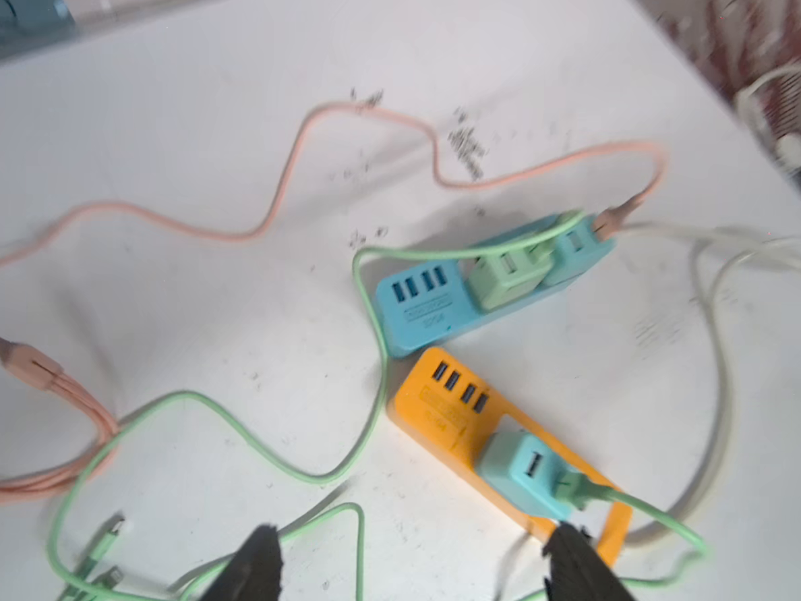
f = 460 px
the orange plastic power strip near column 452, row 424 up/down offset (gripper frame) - Down by 11 cm.
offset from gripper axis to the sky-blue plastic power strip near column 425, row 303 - Right by 1 cm and down by 6 cm.
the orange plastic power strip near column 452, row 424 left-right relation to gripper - Right.
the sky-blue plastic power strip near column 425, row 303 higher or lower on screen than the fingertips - Higher.
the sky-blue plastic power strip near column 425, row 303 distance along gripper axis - 20 cm.
